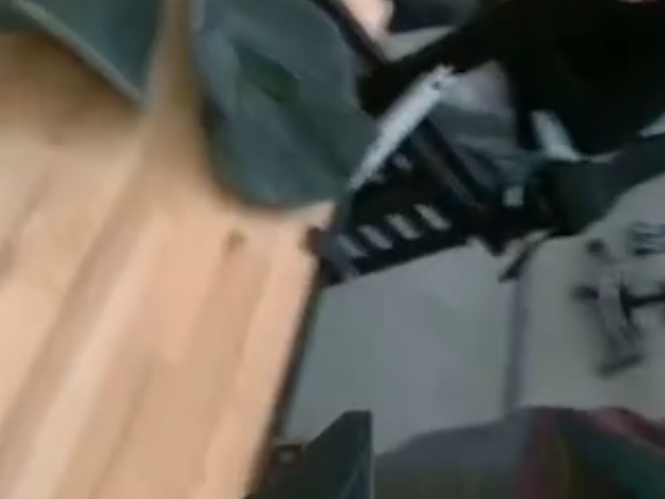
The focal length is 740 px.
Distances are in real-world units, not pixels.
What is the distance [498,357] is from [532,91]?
142.7cm

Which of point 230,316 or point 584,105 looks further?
point 584,105

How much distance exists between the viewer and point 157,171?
562 millimetres

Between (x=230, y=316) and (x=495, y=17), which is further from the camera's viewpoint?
(x=495, y=17)

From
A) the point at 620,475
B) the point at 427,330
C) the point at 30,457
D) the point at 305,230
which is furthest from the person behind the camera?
the point at 427,330

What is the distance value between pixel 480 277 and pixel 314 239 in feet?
7.097

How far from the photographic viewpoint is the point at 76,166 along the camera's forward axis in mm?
510

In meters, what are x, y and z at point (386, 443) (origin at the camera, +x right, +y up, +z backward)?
(0.159, -0.560, -2.079)

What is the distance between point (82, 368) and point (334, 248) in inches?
11.27

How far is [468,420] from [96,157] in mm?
2109

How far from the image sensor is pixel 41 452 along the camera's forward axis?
0.434 m

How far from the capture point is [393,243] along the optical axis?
962mm

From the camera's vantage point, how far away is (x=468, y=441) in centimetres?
77.9

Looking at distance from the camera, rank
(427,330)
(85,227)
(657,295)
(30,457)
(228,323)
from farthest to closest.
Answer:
(657,295)
(427,330)
(228,323)
(85,227)
(30,457)

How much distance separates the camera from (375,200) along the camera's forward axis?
90.2 centimetres

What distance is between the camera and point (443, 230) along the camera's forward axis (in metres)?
0.926

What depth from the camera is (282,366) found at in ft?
1.976

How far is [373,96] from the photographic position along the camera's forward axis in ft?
2.600

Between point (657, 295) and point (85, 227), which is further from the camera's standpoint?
point (657, 295)

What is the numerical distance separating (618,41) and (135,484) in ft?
4.414

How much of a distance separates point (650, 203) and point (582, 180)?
12.338ft

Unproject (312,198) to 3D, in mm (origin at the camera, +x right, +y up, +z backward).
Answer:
(-17, 44, -664)

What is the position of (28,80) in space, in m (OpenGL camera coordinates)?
(-0.197, 0.109, -0.501)
